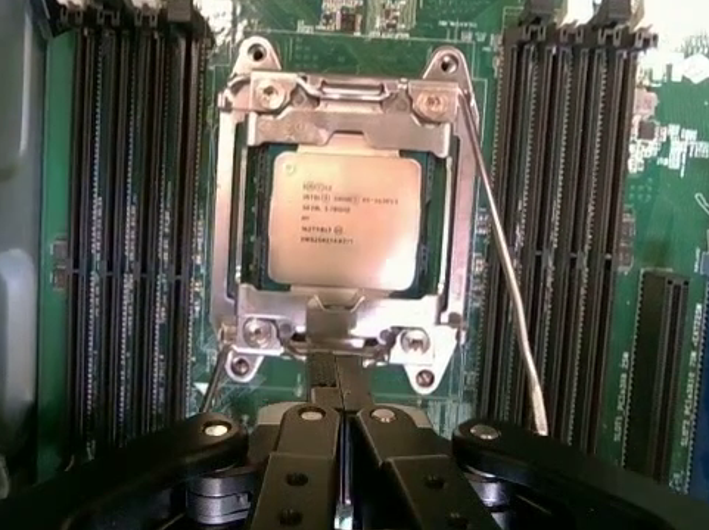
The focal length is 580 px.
Does the cpu have a width larger than 90 millimetres?
[A] Yes
[B] No
[B]
Can you tell how far the socket is from the camera?
[A] 35 millimetres
[B] 59 millimetres
[C] 165 millimetres
[D] 99 millimetres
[C]
how far away is the cpu from the camera in this shot
[A] 92 millimetres
[B] 165 millimetres
[B]
